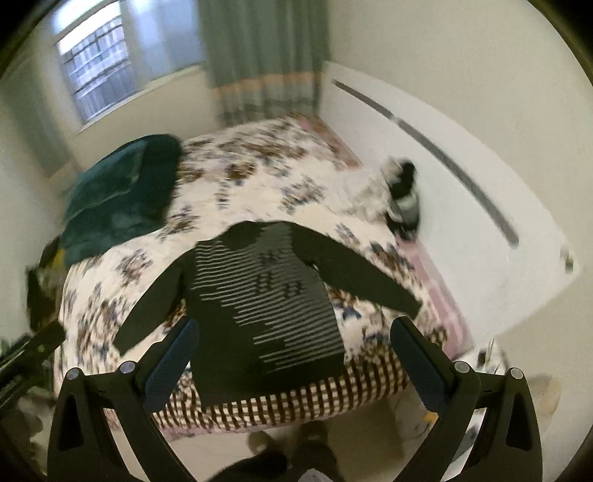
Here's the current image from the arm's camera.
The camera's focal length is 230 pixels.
Is it the case that the point at (481,175) lies farther from the camera than the point at (105,299)?
Answer: nope
Let me know the depth of the point at (307,184). In centimetres, please.
Answer: The point at (307,184) sits about 101.1 centimeters away.
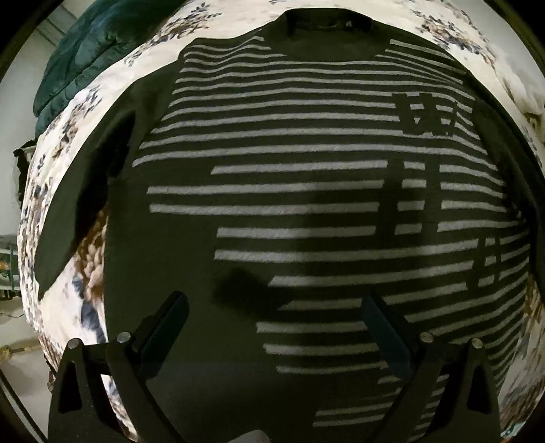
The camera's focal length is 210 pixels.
Let me know the depth of the point at (167,291). In centimetres, please.
Answer: The point at (167,291) sits about 15.3 centimeters away.
